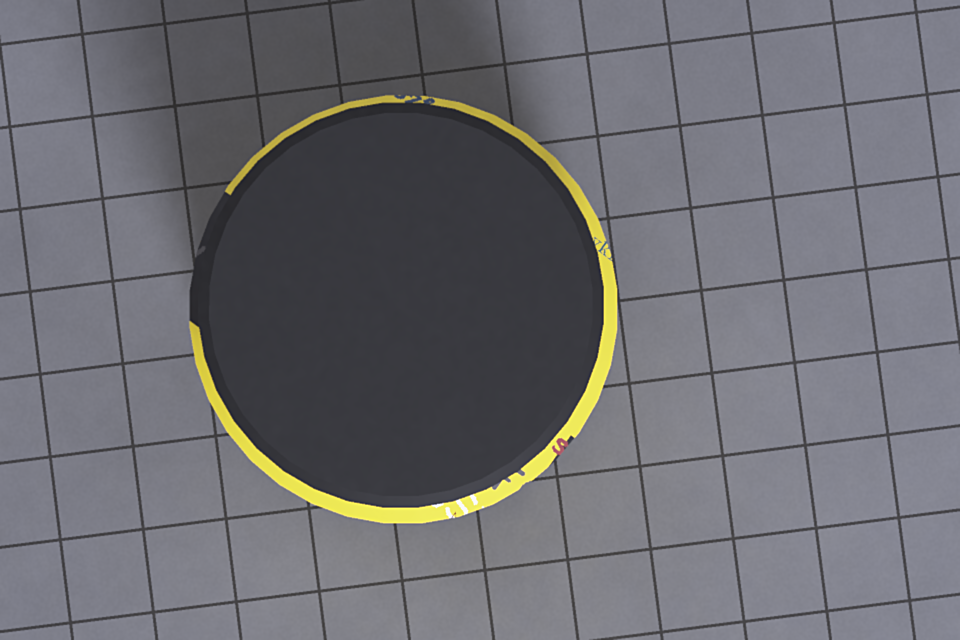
Query: What's the spatial distance between the jar near (403, 309) and pixel (198, 405)? Reply in plain English.
Result: The segment joining the jar near (403, 309) and pixel (198, 405) has a length of 12.9 cm.
Query: Tell me if the jar near (403, 309) is beyond 93 cm from the camera.
Result: no
Query: In this image, which is closer: pixel (558, 37) or pixel (589, 402)? Reply in plain English.
Result: Of pixel (558, 37) and pixel (589, 402), the lower depth value goes to pixel (589, 402).
Query: Pixel (249, 354) or pixel (371, 88), farther from camera? Reply in plain English.
Result: Ranking pixel (249, 354) and pixel (371, 88) by depth, the farther comes out as pixel (371, 88).
Query: Say the depth of pixel (470, 4). Reply in plain English.
Result: The camera sees pixel (470, 4) at a depth of 68.4 cm.
Query: I'd like the distance from the camera to pixel (198, 405). Reply in plain English.
Result: In camera coordinates, pixel (198, 405) has a depth of 68.1 cm.
Query: Checking: how far is pixel (397, 502) from my camera right now? Reply in plain English.
Result: Looking through the camera, pixel (397, 502) is about 56.1 cm away.
